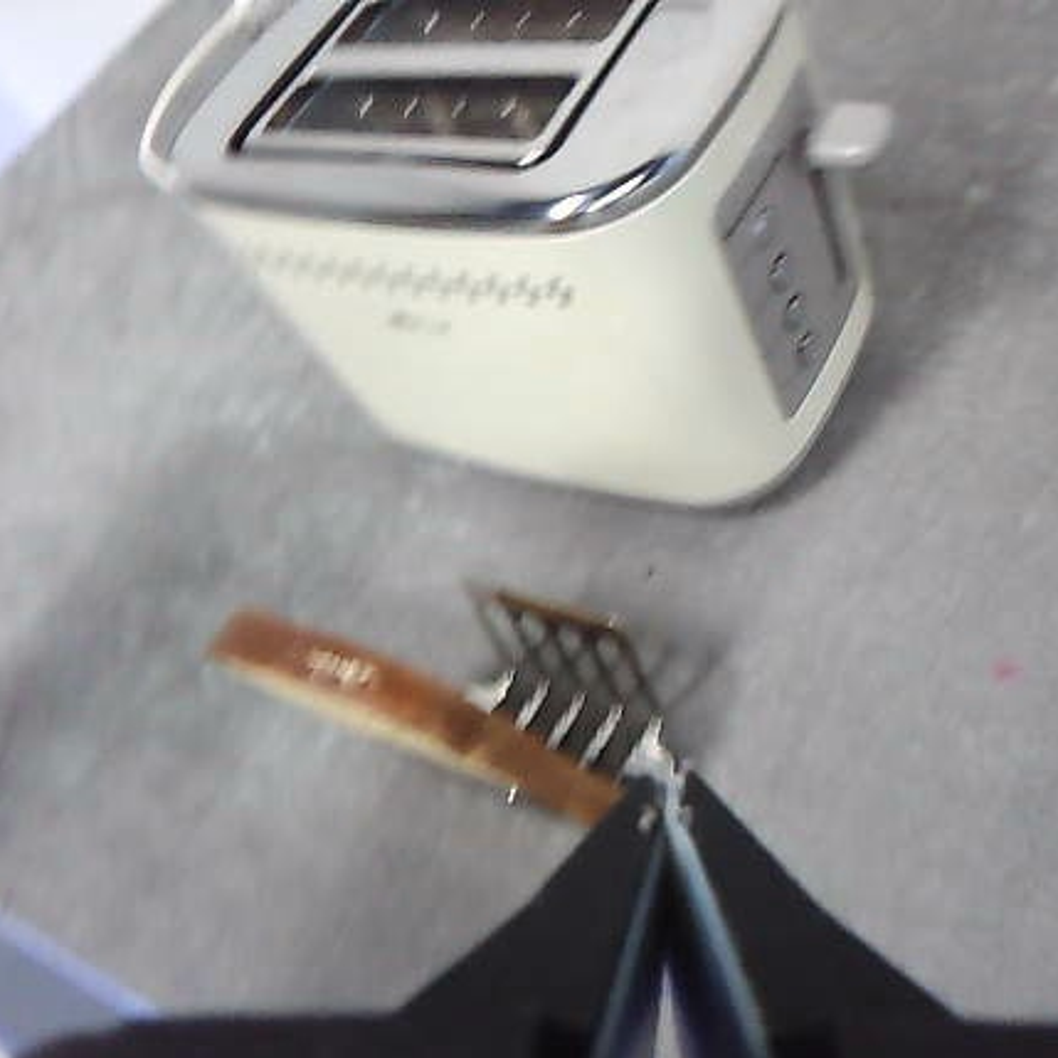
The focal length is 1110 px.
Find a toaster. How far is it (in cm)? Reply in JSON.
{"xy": [551, 297], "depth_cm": 38.1}
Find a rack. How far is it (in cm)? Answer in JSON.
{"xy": [556, 672], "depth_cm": 47.4}
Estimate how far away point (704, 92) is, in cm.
35.3
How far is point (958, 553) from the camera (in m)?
0.44
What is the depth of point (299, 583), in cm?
55.5
